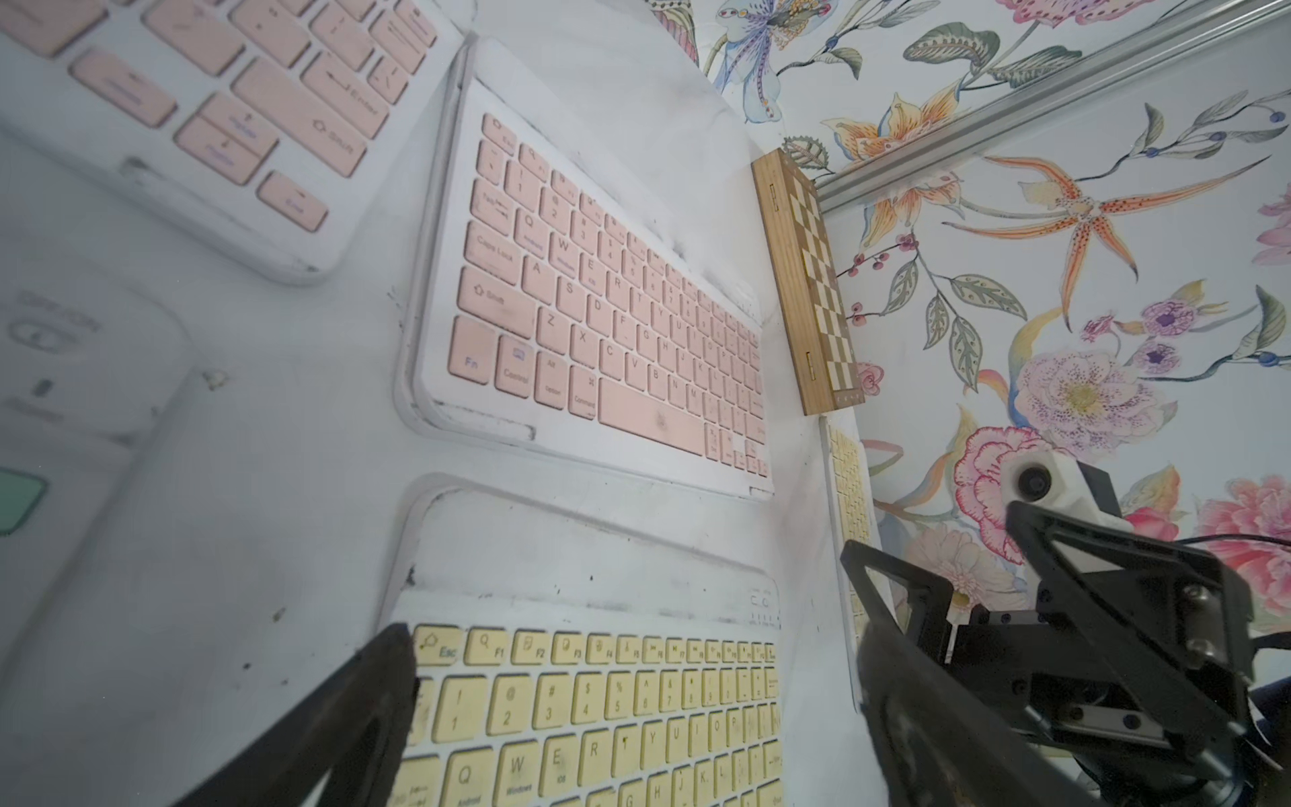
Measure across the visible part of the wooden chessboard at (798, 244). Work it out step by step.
Real size ≈ 23.8 cm
Opposite edges: (777, 149), (835, 408)
Size in pixels = sqrt((835 - 777)^2 + (408 - 149)^2) = 265 px
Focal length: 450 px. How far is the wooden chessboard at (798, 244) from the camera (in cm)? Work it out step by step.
Depth = focal length * real size / size in pixels = 450 * 23.8 / 265 = 40.4 cm
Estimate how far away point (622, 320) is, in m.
0.208
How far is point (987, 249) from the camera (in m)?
0.567
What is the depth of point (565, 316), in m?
0.182
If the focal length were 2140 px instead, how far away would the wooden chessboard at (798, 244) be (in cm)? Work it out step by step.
Depth = focal length * real size / size in pixels = 2140 * 23.8 / 265 = 192.2 cm
